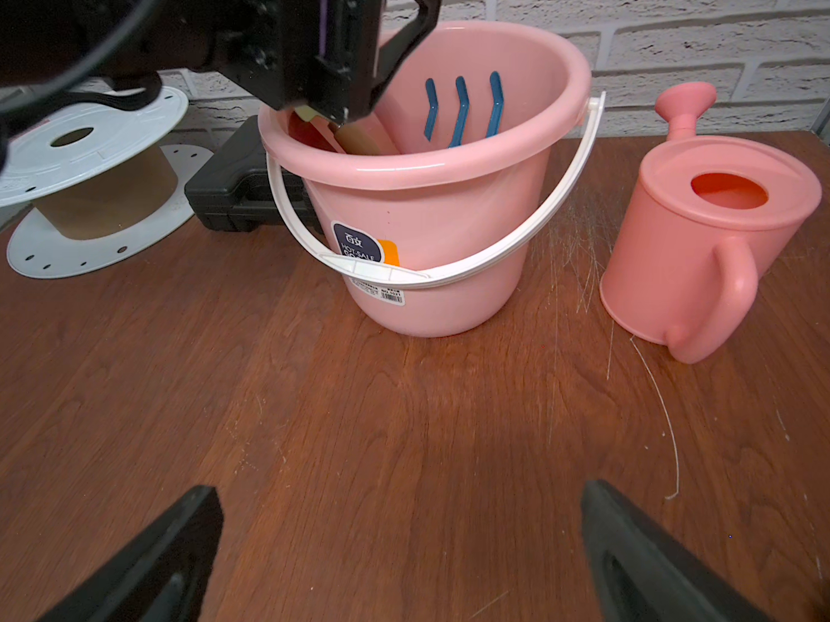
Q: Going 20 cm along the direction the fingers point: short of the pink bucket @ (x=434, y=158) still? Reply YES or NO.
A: NO.
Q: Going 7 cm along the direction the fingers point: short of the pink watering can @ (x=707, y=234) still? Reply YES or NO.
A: YES.
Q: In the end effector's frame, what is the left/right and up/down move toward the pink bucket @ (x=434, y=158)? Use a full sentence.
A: Relative to where the gripper currently aims, the pink bucket @ (x=434, y=158) lies 1.3 cm to the right and 6.2 cm up.
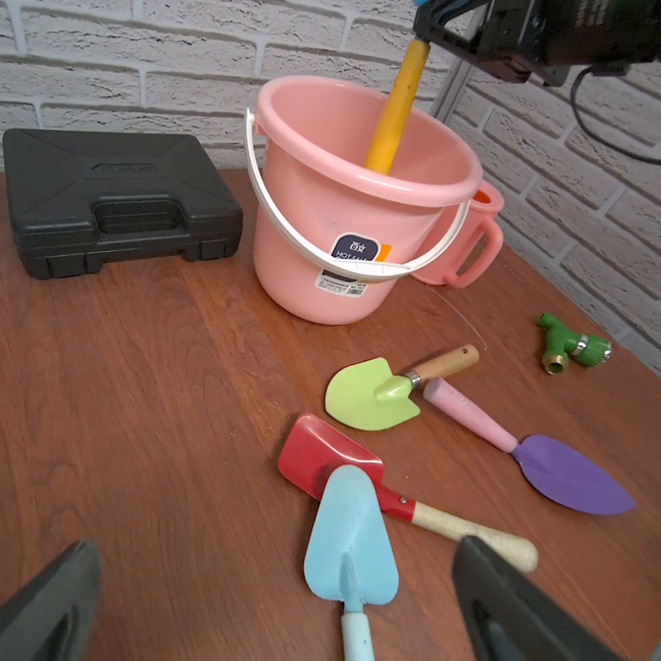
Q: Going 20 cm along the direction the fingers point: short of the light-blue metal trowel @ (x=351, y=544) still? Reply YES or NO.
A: NO.
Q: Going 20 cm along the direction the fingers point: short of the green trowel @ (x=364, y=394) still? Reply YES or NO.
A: YES.
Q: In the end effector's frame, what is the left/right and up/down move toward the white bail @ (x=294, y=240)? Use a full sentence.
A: Relative to where the gripper currently aims, the white bail @ (x=294, y=240) lies 1.4 cm to the right and 1.2 cm up.
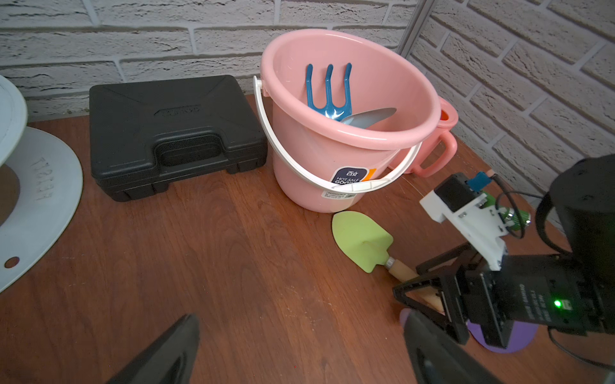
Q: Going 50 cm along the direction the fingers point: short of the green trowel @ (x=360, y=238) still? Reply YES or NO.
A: NO.
